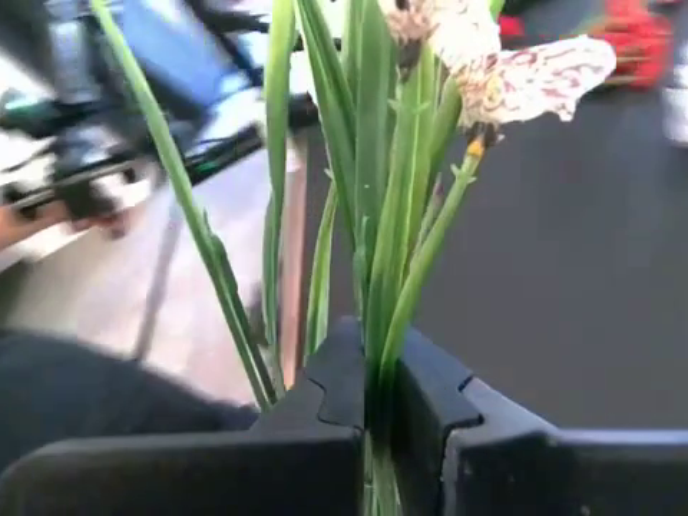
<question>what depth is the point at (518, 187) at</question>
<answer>522 millimeters</answer>
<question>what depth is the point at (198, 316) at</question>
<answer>2155 millimeters</answer>
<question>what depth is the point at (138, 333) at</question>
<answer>2347 millimeters</answer>
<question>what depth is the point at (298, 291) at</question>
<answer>615 millimeters</answer>
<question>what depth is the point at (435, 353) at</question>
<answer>83 millimeters</answer>
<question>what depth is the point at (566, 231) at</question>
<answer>462 millimeters</answer>
